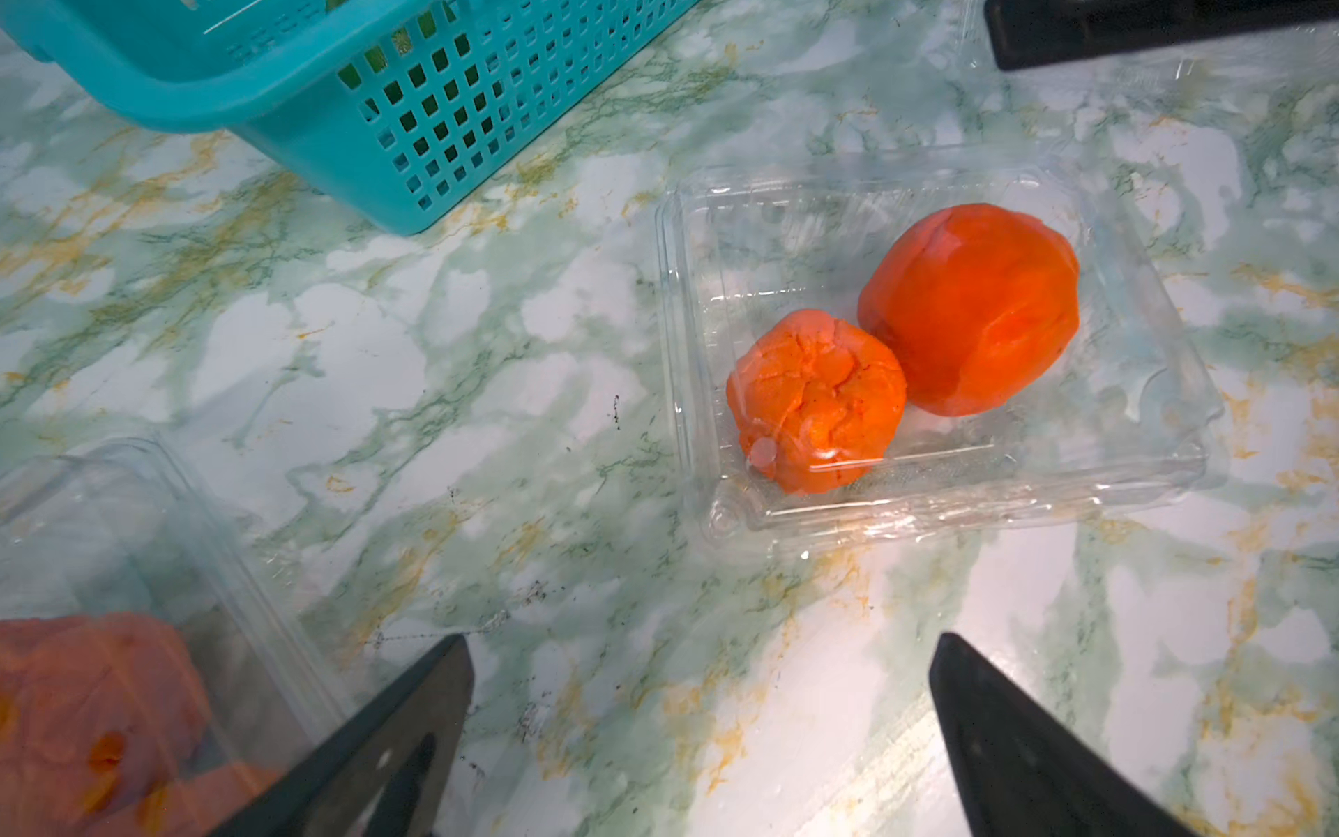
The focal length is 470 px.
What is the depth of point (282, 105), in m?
0.14
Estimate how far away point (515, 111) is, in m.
0.23
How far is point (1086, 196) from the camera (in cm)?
26.1
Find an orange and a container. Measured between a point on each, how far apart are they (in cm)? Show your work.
Orange: at (969, 298), depth ≈ 15.9 cm
Container: at (774, 239), depth ≈ 24.5 cm
Difference in the image plane ≈ 6.8 cm
Depth difference = 24.5 - 15.9 = 8.6 cm
Distance = √(difference in the image plane² + depth difference²) = √(6.8² + 8.6²) = 11.0 cm
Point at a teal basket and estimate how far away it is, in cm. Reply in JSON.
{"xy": [392, 97], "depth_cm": 17.6}
